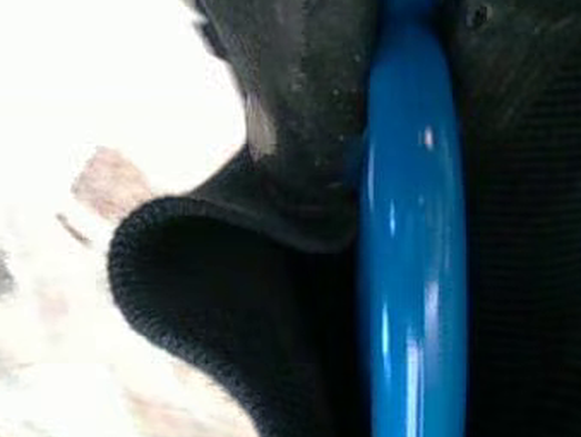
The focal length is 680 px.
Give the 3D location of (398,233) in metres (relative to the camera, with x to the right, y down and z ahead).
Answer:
(0.010, 0.001, 0.064)

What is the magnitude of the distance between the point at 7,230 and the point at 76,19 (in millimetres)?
381

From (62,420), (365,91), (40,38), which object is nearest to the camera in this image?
(365,91)

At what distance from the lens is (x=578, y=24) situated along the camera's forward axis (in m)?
0.060

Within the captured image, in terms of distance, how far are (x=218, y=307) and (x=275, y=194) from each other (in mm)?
15

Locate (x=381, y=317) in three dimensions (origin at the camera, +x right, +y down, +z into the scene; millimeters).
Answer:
(9, 10, 69)

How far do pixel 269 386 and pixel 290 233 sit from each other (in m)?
0.018

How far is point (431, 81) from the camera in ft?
0.204

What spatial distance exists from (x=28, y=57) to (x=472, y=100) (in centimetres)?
89.8

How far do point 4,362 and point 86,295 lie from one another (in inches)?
10.12

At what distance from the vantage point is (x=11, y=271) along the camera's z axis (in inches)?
44.40

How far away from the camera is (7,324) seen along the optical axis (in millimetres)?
1207

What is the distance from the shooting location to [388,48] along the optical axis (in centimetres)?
6.3

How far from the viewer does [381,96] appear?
0.063 metres

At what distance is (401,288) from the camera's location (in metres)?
0.067

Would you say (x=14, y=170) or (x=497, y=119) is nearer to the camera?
(x=497, y=119)

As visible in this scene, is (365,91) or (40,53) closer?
(365,91)

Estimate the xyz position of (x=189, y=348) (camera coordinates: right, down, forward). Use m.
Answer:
(-0.011, 0.015, 0.078)

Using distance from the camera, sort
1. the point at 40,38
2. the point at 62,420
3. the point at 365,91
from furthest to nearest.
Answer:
the point at 62,420 > the point at 40,38 > the point at 365,91

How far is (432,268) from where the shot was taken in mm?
65

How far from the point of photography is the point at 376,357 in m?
0.071

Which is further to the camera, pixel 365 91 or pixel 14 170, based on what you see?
pixel 14 170
